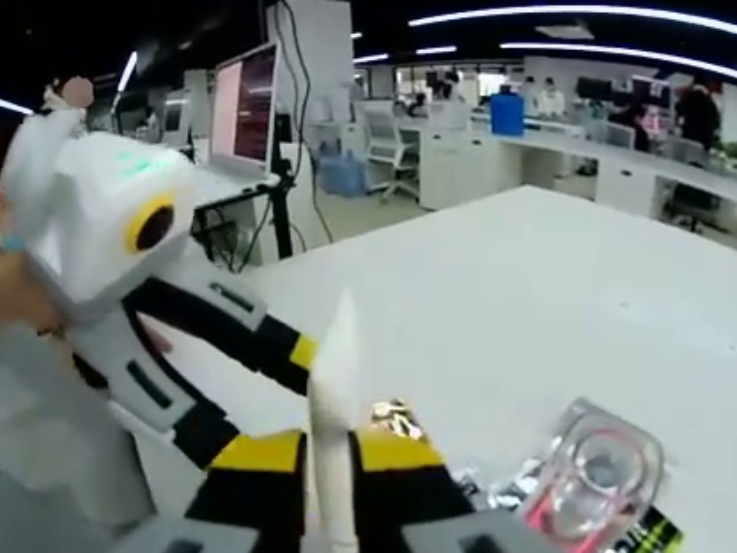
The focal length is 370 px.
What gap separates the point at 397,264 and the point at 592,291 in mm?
312

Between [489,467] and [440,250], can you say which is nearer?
[489,467]

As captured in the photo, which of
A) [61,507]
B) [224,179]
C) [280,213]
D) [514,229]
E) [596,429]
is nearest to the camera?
[596,429]

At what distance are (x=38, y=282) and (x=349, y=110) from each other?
3901mm

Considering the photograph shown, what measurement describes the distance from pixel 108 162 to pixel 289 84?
4.555 m

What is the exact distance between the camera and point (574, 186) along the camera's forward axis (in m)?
3.793

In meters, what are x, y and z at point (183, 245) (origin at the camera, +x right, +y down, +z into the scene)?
(-0.095, -0.016, 0.175)

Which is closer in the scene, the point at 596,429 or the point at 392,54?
the point at 596,429

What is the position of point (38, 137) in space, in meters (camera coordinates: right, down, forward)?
(-0.119, -0.050, 0.088)

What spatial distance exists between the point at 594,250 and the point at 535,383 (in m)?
0.416

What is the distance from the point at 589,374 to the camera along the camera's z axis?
337 millimetres

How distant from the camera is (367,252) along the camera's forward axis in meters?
0.637

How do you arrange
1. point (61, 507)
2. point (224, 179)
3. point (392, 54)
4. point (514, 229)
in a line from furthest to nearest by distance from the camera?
point (392, 54)
point (514, 229)
point (224, 179)
point (61, 507)

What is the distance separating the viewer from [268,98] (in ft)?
1.808

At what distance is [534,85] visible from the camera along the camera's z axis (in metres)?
4.522

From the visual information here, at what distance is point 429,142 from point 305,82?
2.073m

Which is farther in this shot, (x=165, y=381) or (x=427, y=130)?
(x=427, y=130)

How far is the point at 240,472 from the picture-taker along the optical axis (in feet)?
0.254

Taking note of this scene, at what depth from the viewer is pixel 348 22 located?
408.1cm

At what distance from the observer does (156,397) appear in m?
0.133

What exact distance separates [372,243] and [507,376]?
1.267ft

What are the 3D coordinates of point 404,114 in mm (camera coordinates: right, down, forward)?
(386, -1603, 3451)

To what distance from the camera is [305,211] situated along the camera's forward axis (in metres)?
2.155
